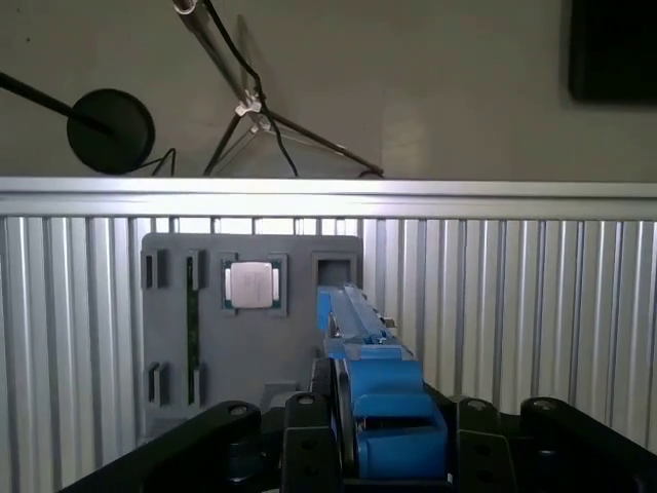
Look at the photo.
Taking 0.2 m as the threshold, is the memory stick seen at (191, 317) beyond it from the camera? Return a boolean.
true
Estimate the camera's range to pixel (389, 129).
120.8 cm
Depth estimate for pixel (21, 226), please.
38.4 cm
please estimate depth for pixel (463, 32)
121.7 cm
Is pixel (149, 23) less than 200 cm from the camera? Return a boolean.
true
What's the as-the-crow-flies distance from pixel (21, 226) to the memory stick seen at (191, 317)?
18.7 cm
